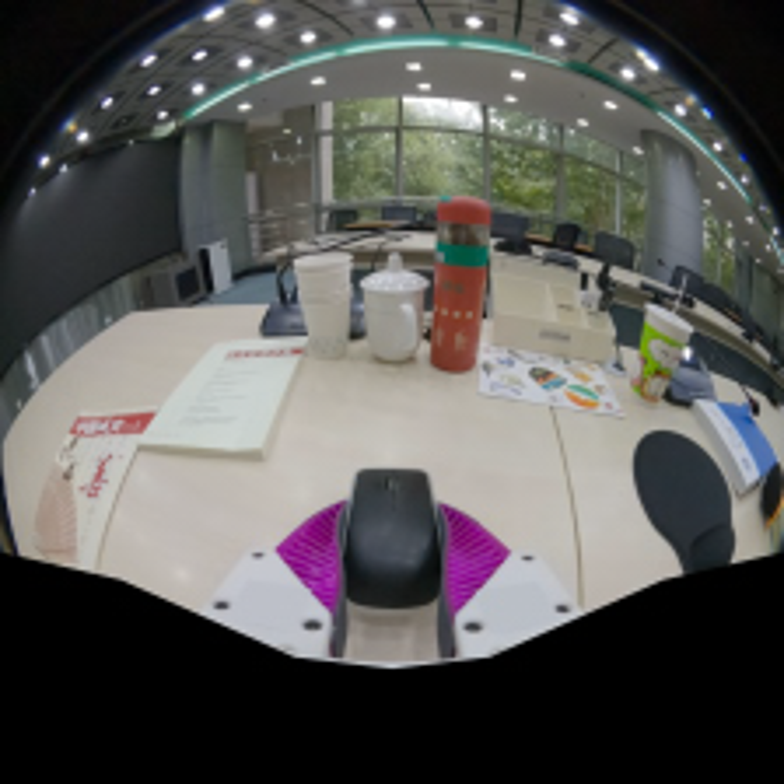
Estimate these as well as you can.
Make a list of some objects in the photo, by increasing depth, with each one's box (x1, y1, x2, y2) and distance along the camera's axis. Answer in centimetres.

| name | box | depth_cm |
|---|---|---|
| red thermos bottle | [430, 196, 490, 371] | 29.8 |
| white paper document | [140, 336, 308, 458] | 33.4 |
| white lidded mug | [360, 252, 430, 360] | 35.7 |
| sticker sheet | [480, 343, 623, 416] | 39.7 |
| white paper cup | [301, 298, 350, 360] | 40.3 |
| beige box | [490, 259, 616, 364] | 46.0 |
| black office chair | [595, 231, 634, 270] | 218.1 |
| black office chair | [553, 224, 581, 252] | 219.1 |
| black office chair | [382, 203, 416, 224] | 369.4 |
| black office chair | [326, 210, 357, 231] | 406.6 |

